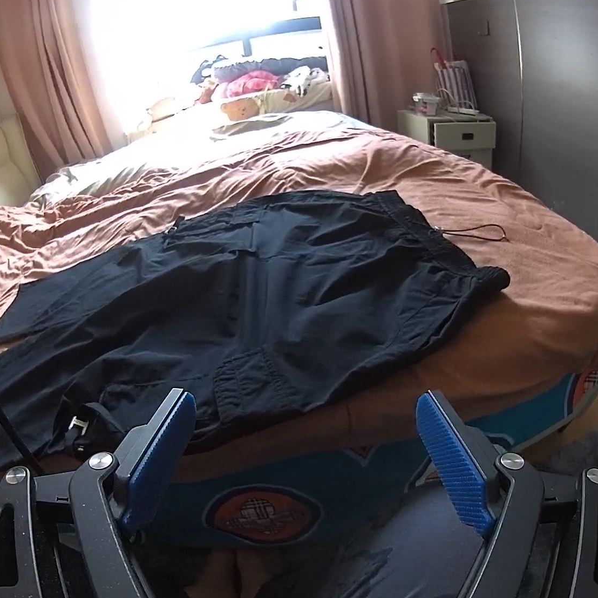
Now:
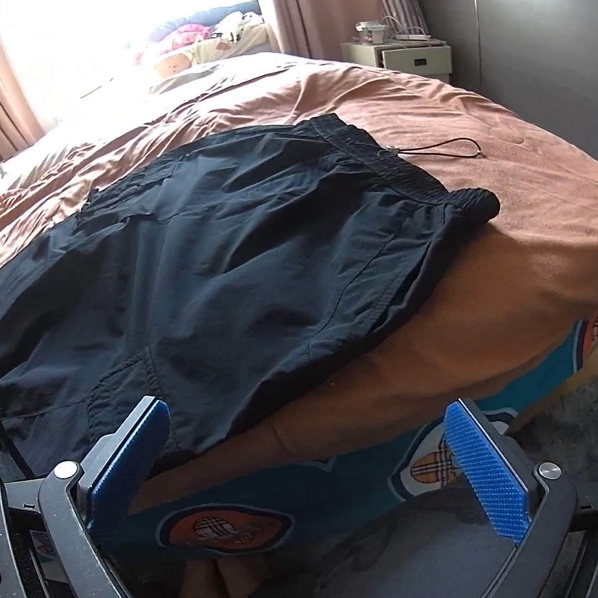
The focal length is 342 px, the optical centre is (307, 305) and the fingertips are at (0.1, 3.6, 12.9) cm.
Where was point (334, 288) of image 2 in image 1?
[395, 323]
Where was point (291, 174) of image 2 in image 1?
[364, 240]
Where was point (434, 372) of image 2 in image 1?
[453, 384]
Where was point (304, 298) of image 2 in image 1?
[375, 327]
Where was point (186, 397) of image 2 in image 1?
[295, 378]
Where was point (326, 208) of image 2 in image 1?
[391, 269]
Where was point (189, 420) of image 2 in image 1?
[298, 392]
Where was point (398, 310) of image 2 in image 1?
[436, 339]
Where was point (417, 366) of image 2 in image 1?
[443, 378]
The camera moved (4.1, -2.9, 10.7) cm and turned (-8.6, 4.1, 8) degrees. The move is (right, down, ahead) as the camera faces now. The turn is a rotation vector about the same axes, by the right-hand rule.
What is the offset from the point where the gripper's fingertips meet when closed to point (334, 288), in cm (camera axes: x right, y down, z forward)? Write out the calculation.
Match in image 1: (395, 323)
Lens distortion: small
Corrected for the turn = (395, 323) rotated by (8.6, -4.1, -8) degrees = (368, 261)
Shift in x = 368 - 334 = 34 px
Pixels from centre = 368 - 307 = 61 px
Depth = (focal length * move right - pixels from centre * move ahead) / shift = (342 * 4.1 - 61 * 10.7) / 34 = (1402.2 - 652.7) / 34 = 749.5 / 34 = 22.0 cm
Right of the camera = (x - centre x) * depth / focal length = (334 - 307) * 22.0 / 342 = 1.7 cm
Down from the camera = (y - centre y) * depth / focal length = (288 - 305) * 22.0 / 342 = -1.1 cm
From the fingertips = (right, down, depth) - fingertips = (1.7, -1.1, 22.0) - (0.1, 3.6, 12.9) = (1.6, -4.7, 9.1) cm
Between the fingers? no
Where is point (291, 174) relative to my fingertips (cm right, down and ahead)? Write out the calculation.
Match in image 1: (364, 240)
Lens distortion: too large to triangulate
Estimated depth: about 31.5 cm
Right of the camera: about -1.6 cm
Down from the camera: about -12.7 cm
From the fingertips = (right, down, depth) - fingertips = (-1.6, -12.7, 31.5) - (0.1, 3.6, 12.9) = (-1.7, -16.3, 18.6) cm
Between the fingers? no
